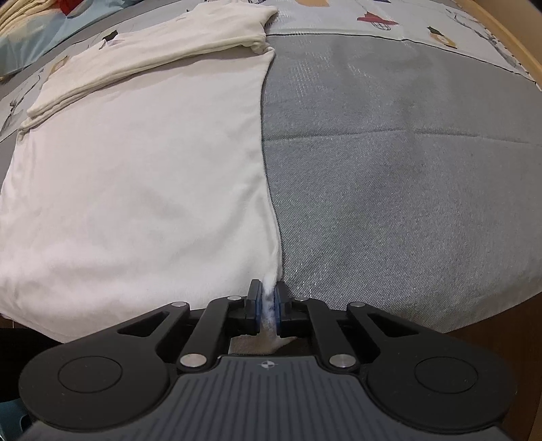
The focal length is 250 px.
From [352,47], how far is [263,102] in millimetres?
169

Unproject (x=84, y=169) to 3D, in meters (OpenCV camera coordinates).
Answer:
(-0.205, -0.066, 0.223)

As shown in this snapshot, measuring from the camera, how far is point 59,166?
23.1 centimetres

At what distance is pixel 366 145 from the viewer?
0.21 metres

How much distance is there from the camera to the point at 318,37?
275 millimetres

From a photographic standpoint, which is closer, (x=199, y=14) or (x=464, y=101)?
(x=464, y=101)

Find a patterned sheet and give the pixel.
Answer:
(389, 20)

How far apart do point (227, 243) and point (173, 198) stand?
6.3 centimetres

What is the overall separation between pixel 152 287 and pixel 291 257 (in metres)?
0.10

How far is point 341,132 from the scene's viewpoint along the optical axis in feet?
0.70

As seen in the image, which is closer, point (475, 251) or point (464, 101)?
point (475, 251)

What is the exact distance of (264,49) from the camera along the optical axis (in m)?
0.26

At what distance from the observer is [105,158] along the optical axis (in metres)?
0.22

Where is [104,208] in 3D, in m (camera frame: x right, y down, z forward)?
(-0.154, -0.018, 0.202)

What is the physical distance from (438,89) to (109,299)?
16.43 inches

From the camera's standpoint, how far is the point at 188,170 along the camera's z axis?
0.675ft

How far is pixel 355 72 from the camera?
0.24 metres

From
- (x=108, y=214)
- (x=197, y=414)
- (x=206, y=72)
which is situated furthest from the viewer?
(x=206, y=72)

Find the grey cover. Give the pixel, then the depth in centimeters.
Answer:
(389, 176), 19.4 centimeters
